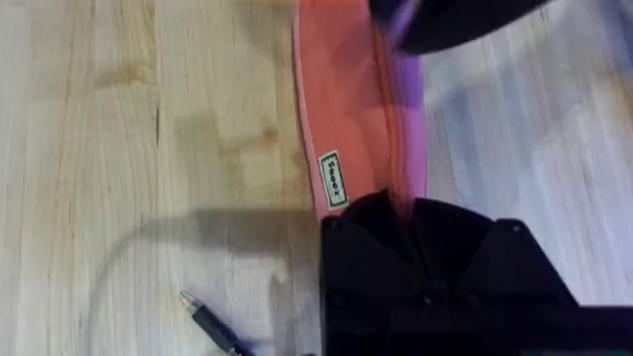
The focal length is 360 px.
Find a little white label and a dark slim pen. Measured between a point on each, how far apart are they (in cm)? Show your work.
Little white label: at (328, 159), depth ~ 22.0 cm
Dark slim pen: at (223, 336), depth ~ 24.0 cm
Gap across the image ~ 13.6 cm
Depth gap = 24.0 - 22.0 = 2.0 cm
Straight-line distance = sqrt(gap across the image**2 + depth gap**2) = sqrt(13.6**2 + 2.0**2) = 13.7 cm
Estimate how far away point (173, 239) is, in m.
0.258
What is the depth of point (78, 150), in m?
0.265
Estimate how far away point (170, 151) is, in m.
0.271
